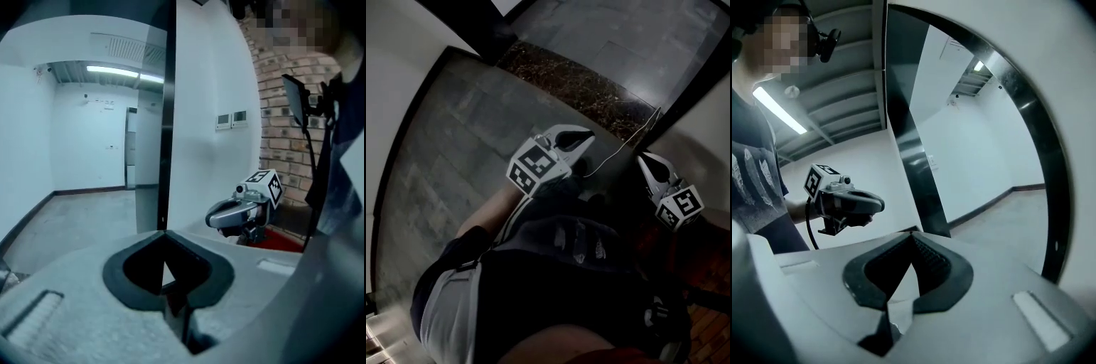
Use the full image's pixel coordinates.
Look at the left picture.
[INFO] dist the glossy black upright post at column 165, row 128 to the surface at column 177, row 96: 0.17 m.
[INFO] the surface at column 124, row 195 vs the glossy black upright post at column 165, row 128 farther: The surface at column 124, row 195.
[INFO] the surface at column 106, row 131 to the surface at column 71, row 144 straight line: 1.06 m.
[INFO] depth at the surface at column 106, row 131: 2.44 m.
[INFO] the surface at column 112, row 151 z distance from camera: 2.68 m.
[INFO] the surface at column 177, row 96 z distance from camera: 0.38 m.
